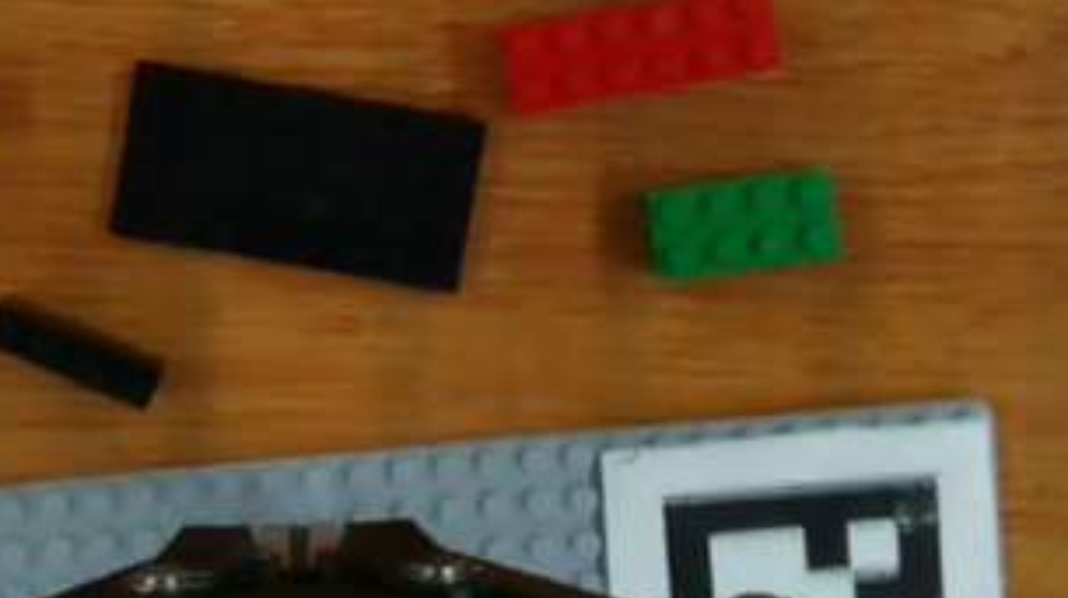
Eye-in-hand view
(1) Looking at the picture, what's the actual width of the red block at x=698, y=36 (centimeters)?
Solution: 1.5 centimeters.
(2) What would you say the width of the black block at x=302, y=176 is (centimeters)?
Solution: 3.1 centimeters.
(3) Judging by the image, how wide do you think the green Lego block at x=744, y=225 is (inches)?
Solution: 0.6 inches.
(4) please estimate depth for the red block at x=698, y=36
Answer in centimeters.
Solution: 27.7 centimeters.
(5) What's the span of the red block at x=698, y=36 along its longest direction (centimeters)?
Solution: 4.7 centimeters.
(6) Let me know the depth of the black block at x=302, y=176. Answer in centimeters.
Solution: 28.3 centimeters.
